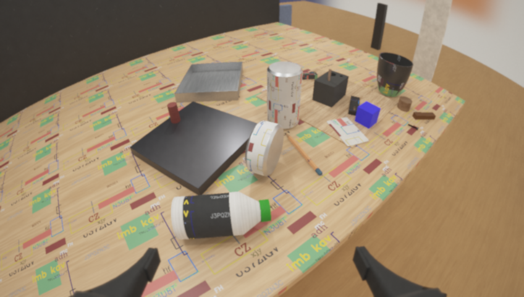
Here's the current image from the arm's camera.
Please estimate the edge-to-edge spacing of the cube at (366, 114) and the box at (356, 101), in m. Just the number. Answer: 0.005
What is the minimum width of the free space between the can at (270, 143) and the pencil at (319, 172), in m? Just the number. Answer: 0.037
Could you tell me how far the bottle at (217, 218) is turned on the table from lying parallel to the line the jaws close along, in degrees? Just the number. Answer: 6
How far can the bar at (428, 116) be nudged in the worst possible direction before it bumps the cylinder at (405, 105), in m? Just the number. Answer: 0.019
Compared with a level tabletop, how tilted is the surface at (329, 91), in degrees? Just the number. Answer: 90
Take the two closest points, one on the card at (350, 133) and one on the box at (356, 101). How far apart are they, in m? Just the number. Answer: 0.015
